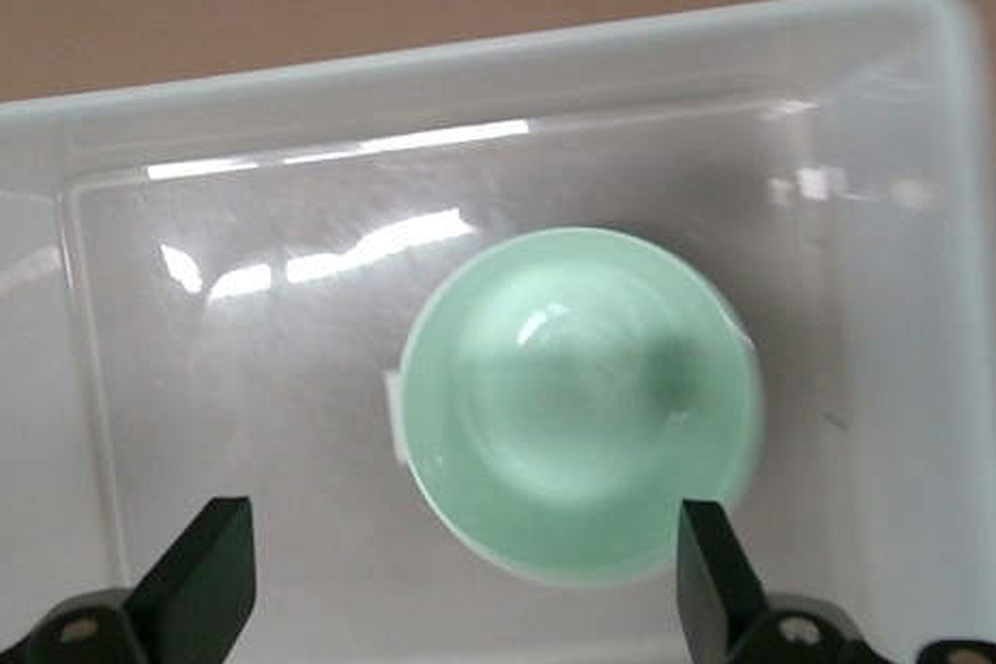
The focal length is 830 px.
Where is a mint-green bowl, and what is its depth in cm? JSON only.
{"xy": [580, 374], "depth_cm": 32.5}
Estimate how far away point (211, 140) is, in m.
0.297
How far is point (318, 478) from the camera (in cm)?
33.1
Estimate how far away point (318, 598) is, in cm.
33.3
